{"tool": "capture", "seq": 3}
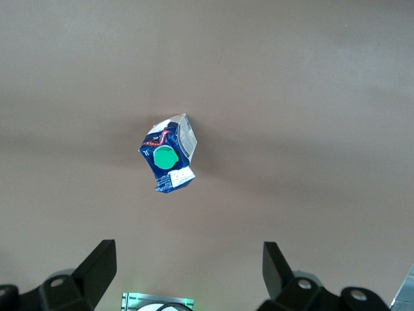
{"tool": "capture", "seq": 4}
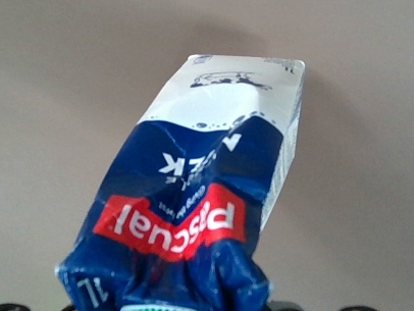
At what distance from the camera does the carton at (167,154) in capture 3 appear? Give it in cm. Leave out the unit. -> 34.8
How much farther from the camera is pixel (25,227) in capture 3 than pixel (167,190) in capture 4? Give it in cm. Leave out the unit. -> 46.6
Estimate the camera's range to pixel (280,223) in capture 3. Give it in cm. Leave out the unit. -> 61.8
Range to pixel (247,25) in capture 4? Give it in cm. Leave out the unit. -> 28.3
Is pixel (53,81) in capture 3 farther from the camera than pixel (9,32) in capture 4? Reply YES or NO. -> YES
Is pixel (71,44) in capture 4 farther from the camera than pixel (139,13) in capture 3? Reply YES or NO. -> NO
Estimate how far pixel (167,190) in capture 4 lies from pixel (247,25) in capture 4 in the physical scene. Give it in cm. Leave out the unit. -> 19.3
